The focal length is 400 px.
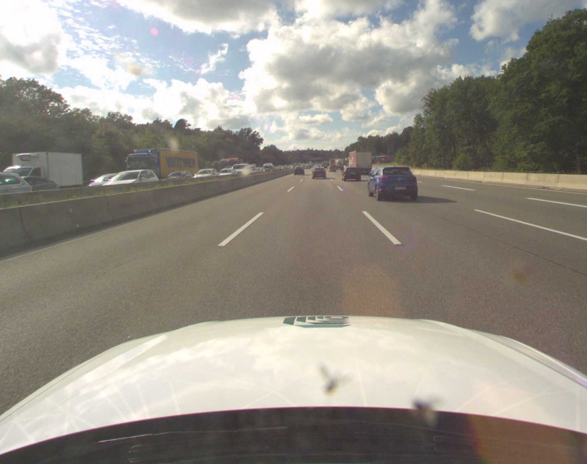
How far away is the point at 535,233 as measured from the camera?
8.48 metres

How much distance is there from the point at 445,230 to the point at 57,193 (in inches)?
429

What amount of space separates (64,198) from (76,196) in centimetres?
115

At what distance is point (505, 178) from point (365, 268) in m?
28.0

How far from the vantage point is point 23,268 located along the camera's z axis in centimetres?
678

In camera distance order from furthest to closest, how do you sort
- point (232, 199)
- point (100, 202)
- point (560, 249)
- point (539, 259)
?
1. point (232, 199)
2. point (100, 202)
3. point (560, 249)
4. point (539, 259)

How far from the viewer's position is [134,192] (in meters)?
14.1

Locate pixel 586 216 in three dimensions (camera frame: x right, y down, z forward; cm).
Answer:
(805, -41, 1070)

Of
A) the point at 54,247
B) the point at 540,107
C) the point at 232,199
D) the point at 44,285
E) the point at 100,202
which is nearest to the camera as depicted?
the point at 44,285

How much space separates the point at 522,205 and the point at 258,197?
1251cm

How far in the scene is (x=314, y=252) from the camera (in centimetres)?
728

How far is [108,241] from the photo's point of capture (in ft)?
29.3

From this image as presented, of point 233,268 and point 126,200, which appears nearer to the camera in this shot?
point 233,268

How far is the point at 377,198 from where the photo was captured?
1868 cm

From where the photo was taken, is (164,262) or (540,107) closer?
(164,262)

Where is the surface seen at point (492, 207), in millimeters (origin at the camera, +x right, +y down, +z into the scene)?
(6816, -817, 13399)

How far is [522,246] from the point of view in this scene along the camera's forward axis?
7195 millimetres

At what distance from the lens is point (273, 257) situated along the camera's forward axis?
693 cm

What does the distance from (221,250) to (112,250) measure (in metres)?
2.19

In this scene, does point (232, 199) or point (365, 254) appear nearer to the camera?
point (365, 254)

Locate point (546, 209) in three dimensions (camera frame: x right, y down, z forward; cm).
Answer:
(819, -72, 1264)

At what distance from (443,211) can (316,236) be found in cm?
605

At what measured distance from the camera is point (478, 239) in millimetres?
7921
